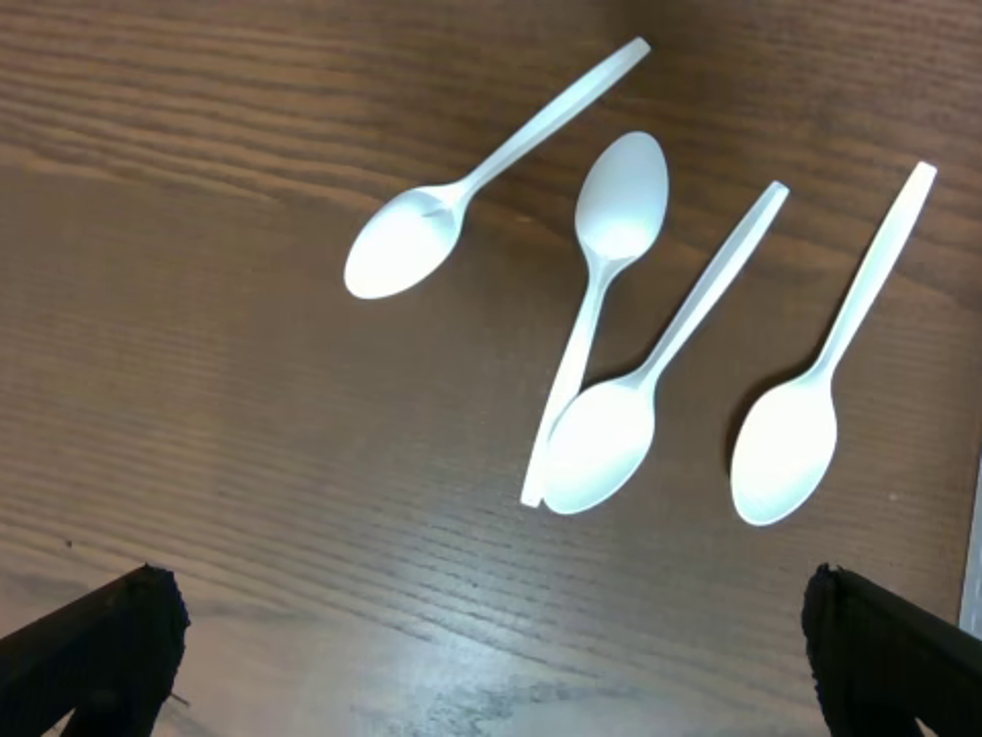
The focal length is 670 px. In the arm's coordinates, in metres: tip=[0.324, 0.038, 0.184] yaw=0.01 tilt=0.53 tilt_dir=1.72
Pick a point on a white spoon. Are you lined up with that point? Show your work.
White spoon: at (600, 439)
Where the gripper would land: (519, 477)
Error right in the picture ≈ 0.034 m
Error up in the picture ≈ 0.017 m
Picture right, in the arm's axes = (cos(yaw), sin(yaw)) = (cos(0.01), sin(0.01)) = (1.000, 0.010)
Picture up, in the arm's axes = (-sin(yaw), cos(yaw)) = (-0.010, 1.000)
Move = error right × picture right + error up × picture up = 0.034 × (1.000, 0.010) + 0.017 × (-0.010, 1.000) = (0.034, 0.017) m
Goal = tip + move = (0.324, 0.038) + (0.034, 0.017) = (0.358, 0.055) m
Length of the move = √(0.034² + 0.017²) = 0.038 m
Lined up (within 0.02 m)? 0.038 ≥ 0.02, so no
